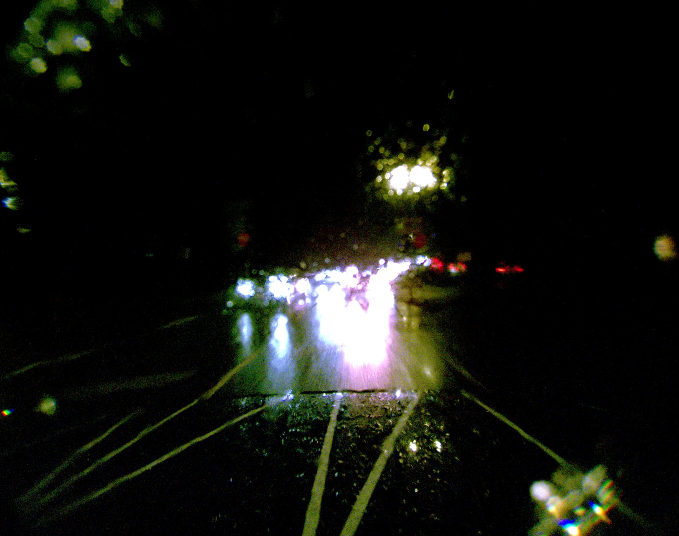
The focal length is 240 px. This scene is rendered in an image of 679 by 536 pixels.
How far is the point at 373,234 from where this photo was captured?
531 inches

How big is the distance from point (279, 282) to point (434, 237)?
27.5 ft

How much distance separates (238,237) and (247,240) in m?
0.51

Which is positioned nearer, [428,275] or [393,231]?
[428,275]

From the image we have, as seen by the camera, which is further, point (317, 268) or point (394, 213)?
point (317, 268)

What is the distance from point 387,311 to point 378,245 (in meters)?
5.48

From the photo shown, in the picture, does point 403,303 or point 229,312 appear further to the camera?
point 403,303

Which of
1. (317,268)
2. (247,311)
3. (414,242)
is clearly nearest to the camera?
(247,311)

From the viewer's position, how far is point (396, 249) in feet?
43.4

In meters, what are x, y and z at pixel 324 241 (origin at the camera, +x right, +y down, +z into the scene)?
(-3.73, -6.64, 55.33)

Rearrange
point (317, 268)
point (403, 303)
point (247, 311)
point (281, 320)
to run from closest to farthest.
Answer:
point (281, 320) → point (247, 311) → point (403, 303) → point (317, 268)

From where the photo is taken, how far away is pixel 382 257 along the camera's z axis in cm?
1351

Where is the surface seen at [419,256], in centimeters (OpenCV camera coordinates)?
(781, -145, 2378)

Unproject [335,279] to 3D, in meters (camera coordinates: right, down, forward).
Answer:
(-0.44, 0.81, 20.78)

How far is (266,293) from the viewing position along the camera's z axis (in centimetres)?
915

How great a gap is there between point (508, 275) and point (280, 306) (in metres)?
18.7

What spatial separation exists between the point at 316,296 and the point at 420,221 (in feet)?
23.2

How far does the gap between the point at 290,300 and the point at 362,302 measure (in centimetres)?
471

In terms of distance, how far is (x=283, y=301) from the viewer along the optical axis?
947 centimetres

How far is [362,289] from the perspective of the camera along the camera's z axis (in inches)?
525

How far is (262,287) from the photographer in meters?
9.21

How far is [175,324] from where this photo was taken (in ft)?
24.0

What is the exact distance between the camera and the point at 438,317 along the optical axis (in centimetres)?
939
